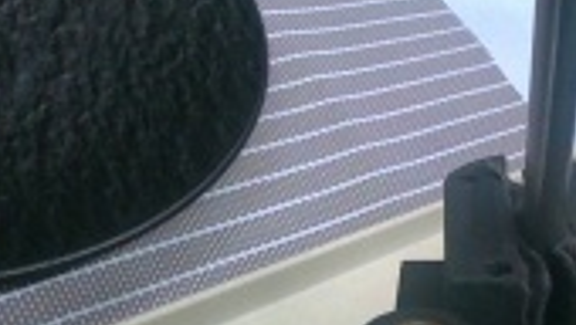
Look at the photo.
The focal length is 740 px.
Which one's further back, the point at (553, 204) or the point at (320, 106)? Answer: point at (320, 106)
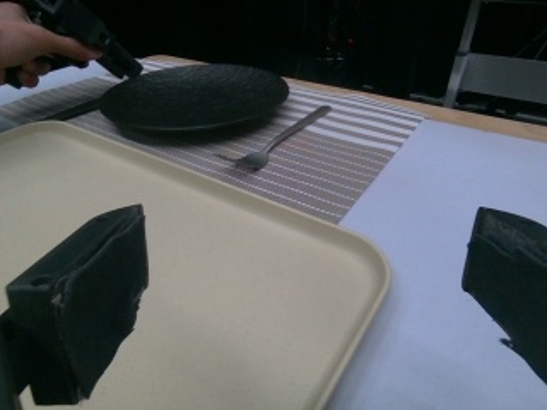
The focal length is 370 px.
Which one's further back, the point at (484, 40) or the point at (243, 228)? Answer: point at (484, 40)
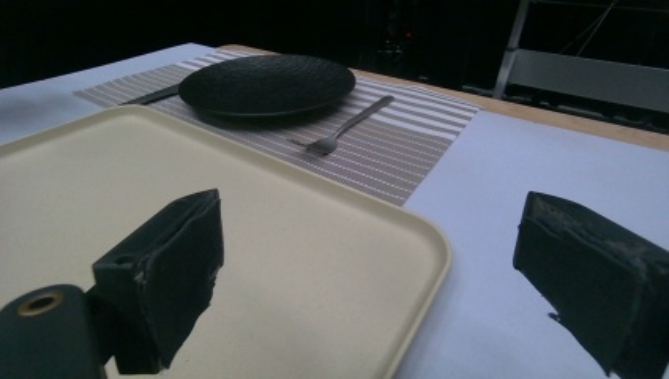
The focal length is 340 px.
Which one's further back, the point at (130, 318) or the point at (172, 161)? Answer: point at (172, 161)
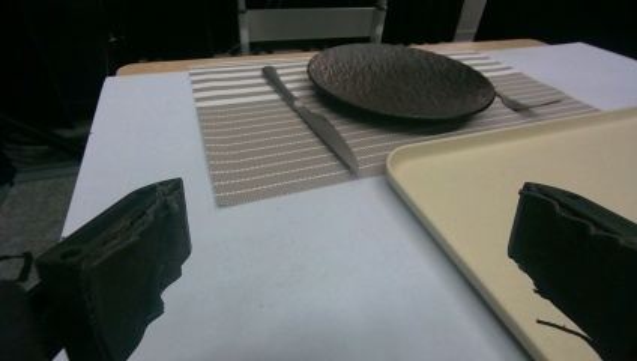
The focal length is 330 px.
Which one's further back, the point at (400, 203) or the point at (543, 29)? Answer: point at (543, 29)
